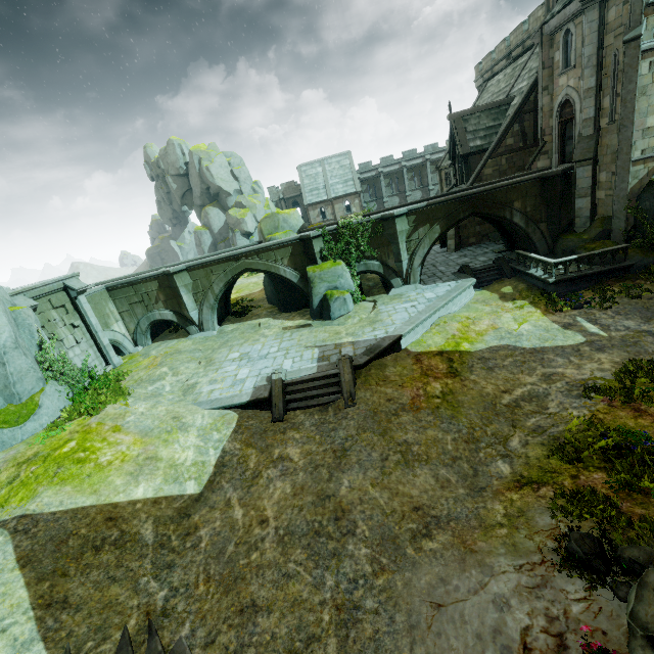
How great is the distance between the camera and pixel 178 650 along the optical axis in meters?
6.65

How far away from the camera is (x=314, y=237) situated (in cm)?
2008

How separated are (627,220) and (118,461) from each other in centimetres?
2585

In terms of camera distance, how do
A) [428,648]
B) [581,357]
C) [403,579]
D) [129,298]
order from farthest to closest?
[129,298] → [581,357] → [403,579] → [428,648]

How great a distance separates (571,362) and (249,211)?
45824 mm

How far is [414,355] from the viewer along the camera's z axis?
594 inches

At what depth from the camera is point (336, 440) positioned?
441 inches

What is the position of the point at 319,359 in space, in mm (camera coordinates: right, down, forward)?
(-357, 1500, 15242)

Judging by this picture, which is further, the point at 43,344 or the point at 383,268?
the point at 383,268

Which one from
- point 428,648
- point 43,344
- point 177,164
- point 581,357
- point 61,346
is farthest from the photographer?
point 177,164

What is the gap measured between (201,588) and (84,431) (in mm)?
7749

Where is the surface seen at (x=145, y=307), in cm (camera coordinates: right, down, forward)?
(-1249, -137, 2252)

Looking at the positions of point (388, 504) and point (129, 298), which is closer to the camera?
point (388, 504)

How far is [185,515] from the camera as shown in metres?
9.65

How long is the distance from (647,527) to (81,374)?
23271 millimetres

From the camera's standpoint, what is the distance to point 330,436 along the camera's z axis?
1146 cm

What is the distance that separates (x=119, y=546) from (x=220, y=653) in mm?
4048

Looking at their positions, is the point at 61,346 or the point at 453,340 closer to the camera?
the point at 453,340

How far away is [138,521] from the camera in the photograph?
366 inches

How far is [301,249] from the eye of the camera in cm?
2077

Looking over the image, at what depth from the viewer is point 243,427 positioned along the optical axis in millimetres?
12656

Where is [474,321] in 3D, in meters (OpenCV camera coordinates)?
(7.77, -0.30, 17.20)

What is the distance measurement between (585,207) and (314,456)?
20556mm
